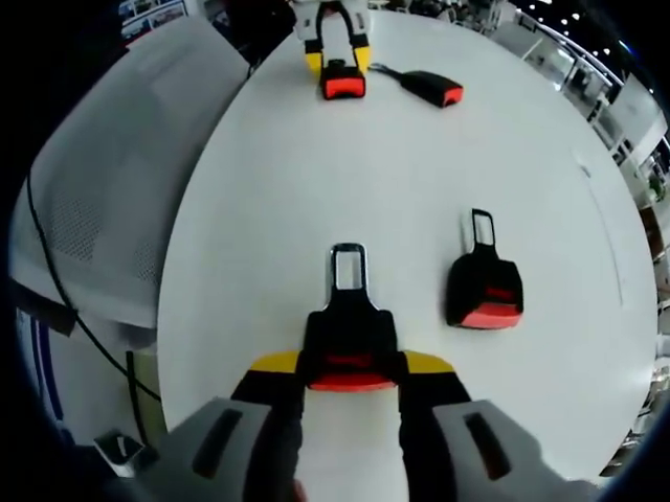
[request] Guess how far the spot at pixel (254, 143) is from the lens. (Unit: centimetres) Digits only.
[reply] 19.2
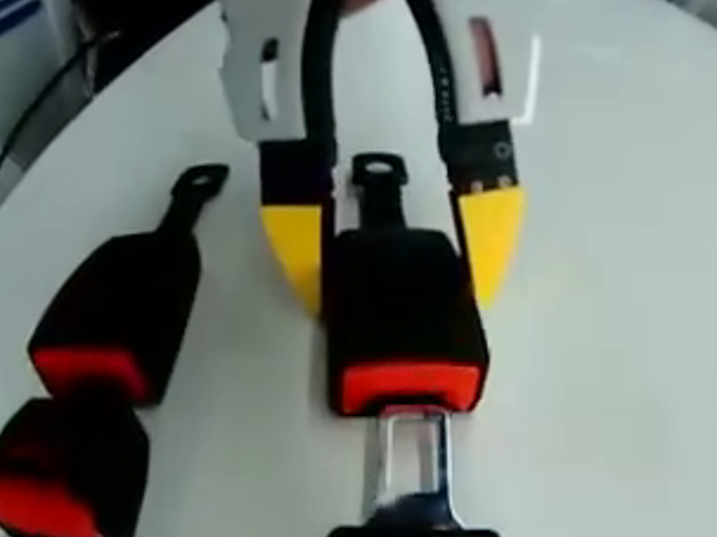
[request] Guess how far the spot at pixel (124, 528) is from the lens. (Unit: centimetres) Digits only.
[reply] 11.8
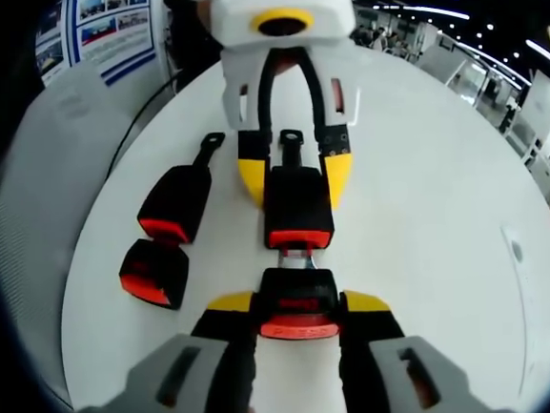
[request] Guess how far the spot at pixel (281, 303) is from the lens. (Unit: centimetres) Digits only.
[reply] 10.5
